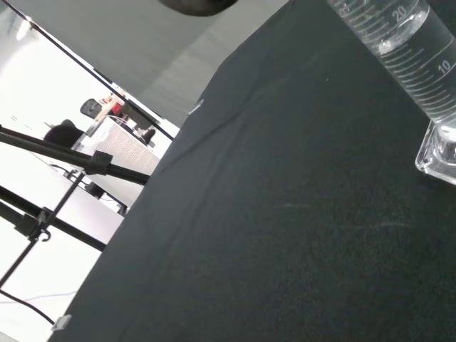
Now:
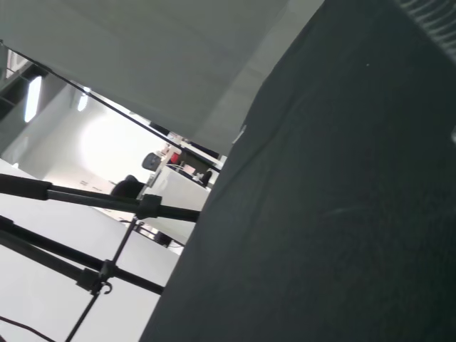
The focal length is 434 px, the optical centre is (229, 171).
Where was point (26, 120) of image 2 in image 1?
out of view
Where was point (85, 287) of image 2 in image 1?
[23, 232]
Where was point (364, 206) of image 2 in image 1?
[308, 206]
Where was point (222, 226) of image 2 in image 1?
[174, 196]
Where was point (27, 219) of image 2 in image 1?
out of view
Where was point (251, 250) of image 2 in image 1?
[203, 224]
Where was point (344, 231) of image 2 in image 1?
[289, 224]
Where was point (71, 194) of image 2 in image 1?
[20, 141]
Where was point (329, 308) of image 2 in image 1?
[270, 283]
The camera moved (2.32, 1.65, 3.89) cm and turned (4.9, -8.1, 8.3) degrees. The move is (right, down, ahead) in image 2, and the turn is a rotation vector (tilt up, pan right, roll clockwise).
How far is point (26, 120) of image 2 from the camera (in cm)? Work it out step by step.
Match in image 1: out of view, so can't triangulate
Estimated depth ~ 712.6 cm
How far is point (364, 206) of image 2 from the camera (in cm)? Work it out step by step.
Match in image 1: (308, 206)
Lens distortion: small
With the camera's turn undone = (308, 206) rotated by (-4.9, 8.1, -8.3) degrees = (382, 229)
Parallax in y = 229 - 206 = 23 px
Pixels from centre = 229 - 171 = 58 px
Depth = (focal length * move down - pixels from centre * move ahead) / parallax = (434 * 1.65 - 58 * 3.89) / 23 = (716.1 - 225.62) / 23 = 490.48 / 23 = 21.3 cm
